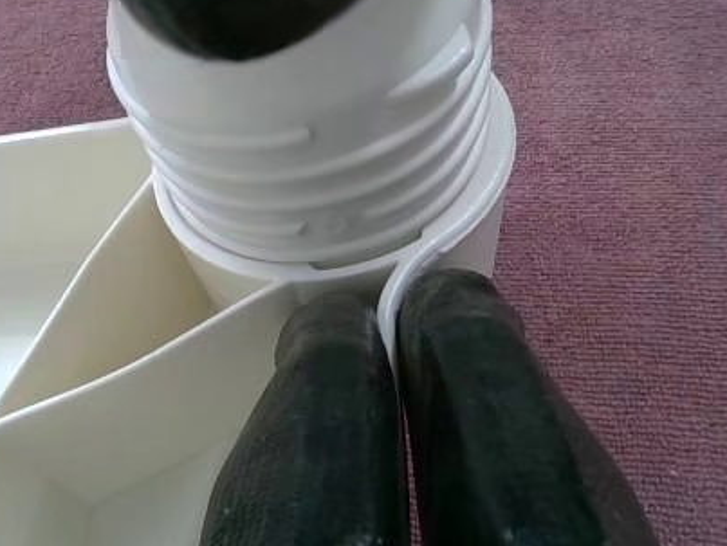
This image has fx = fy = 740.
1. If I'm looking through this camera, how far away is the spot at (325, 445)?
Approx. 6.2 cm.
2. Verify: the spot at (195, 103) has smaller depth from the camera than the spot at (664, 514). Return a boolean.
True
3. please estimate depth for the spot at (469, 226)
Approx. 9.8 cm.
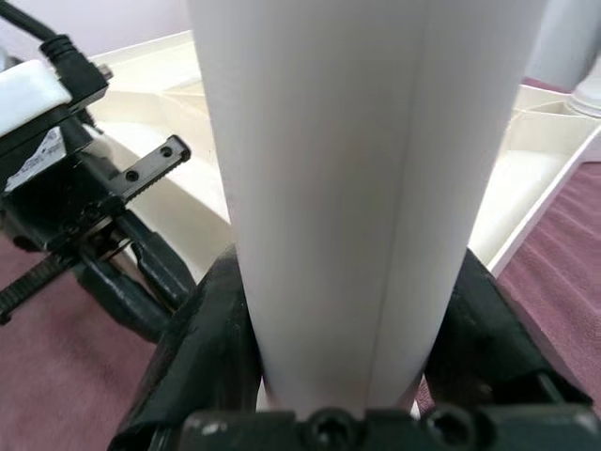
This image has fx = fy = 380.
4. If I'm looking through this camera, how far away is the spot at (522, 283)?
Approx. 27.2 cm.
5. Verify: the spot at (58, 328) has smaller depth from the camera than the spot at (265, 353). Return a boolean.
False
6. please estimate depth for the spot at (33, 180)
Approx. 13.6 cm.
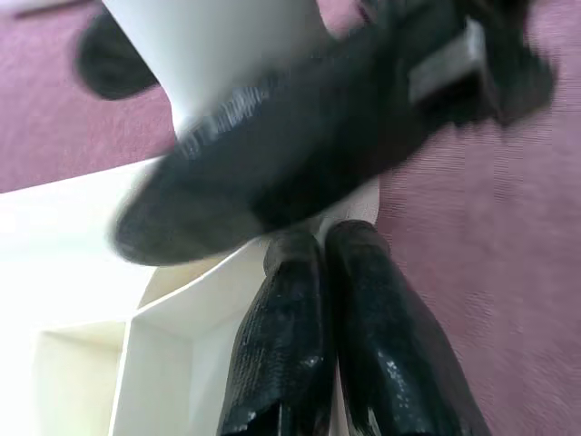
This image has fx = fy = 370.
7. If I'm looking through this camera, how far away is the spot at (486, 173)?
Approx. 17.4 cm.
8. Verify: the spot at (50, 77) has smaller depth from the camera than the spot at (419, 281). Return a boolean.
False
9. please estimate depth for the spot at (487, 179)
Approx. 17.2 cm.
